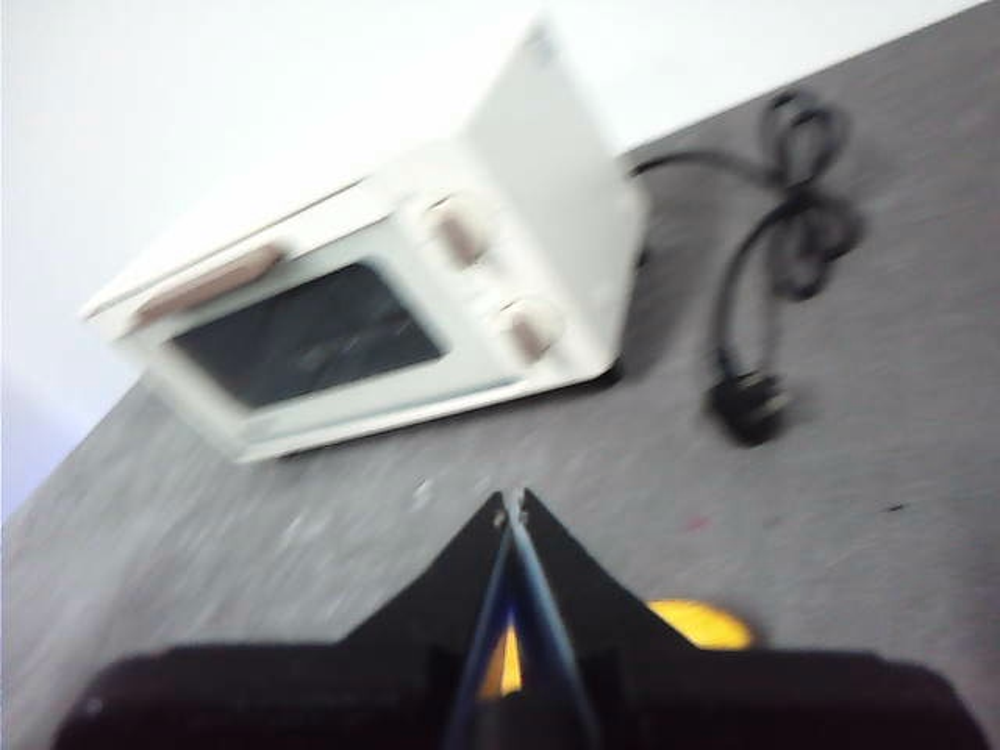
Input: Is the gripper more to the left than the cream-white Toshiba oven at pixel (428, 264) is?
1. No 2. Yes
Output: 1
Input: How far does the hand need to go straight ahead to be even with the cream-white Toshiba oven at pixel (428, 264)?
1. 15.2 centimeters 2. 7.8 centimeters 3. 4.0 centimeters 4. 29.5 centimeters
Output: 4
